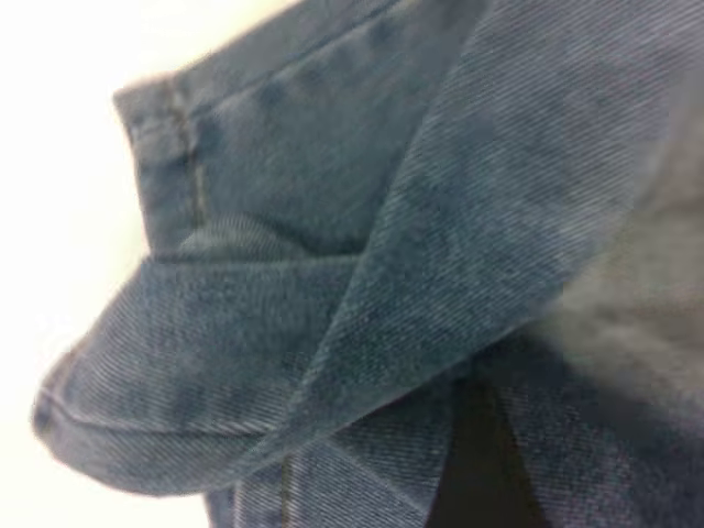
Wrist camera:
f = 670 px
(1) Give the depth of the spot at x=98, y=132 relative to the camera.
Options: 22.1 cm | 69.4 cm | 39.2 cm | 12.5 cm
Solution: 22.1 cm
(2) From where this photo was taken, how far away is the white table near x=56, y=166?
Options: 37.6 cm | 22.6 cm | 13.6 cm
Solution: 22.6 cm
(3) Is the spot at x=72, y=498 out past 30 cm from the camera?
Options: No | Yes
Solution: No
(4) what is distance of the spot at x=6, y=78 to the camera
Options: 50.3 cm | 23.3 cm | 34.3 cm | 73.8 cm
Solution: 23.3 cm
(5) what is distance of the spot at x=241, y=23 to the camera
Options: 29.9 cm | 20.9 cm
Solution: 20.9 cm
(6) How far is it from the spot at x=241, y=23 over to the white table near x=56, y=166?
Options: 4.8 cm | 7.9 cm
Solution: 7.9 cm
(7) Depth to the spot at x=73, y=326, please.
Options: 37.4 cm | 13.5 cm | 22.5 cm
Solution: 22.5 cm
